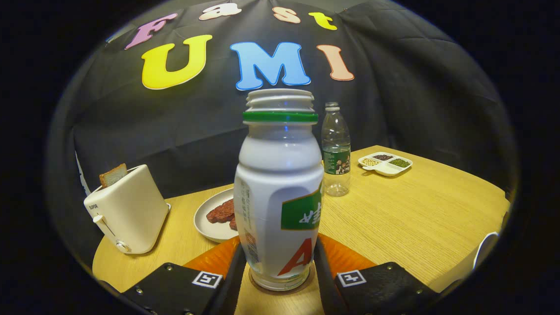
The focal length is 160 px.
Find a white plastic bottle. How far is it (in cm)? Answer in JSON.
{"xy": [279, 168], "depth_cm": 7.4}
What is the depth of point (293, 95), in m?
0.071
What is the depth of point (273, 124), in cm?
7.0
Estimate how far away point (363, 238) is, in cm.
20.5
